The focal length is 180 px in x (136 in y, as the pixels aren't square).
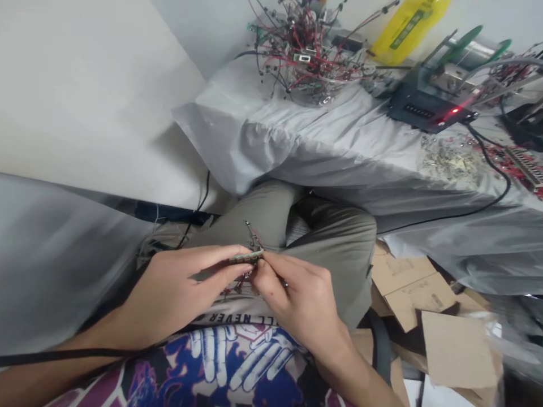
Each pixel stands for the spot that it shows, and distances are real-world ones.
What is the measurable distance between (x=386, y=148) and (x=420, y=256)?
2.672ft

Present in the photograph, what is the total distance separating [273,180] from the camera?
1.977 feet

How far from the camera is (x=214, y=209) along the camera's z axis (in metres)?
0.729

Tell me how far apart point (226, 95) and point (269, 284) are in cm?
36.2

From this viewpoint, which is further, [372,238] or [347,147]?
[372,238]

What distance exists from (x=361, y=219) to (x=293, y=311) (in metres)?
0.467

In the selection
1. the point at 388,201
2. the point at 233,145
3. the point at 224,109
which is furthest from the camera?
the point at 388,201

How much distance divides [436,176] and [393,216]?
401 millimetres

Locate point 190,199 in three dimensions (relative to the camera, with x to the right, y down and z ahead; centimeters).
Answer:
(-27.6, -1.9, 61.0)

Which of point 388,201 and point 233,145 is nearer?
point 233,145

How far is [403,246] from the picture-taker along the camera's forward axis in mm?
784

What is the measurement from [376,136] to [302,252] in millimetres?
356

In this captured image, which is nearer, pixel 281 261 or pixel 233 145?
pixel 281 261

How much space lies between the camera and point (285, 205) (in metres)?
0.568

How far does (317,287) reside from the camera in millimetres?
172

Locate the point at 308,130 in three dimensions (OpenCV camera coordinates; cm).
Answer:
(5.9, -15.7, 28.7)

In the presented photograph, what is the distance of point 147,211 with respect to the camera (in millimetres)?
872

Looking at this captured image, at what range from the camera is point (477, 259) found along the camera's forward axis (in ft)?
2.488

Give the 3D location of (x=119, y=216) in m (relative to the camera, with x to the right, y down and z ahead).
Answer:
(-0.477, 0.052, 0.562)

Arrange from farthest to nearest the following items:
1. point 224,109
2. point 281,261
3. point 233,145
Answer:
point 233,145 > point 224,109 > point 281,261

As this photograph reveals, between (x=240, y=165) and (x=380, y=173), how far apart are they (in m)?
0.275

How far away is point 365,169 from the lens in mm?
329

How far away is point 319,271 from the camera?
0.194m
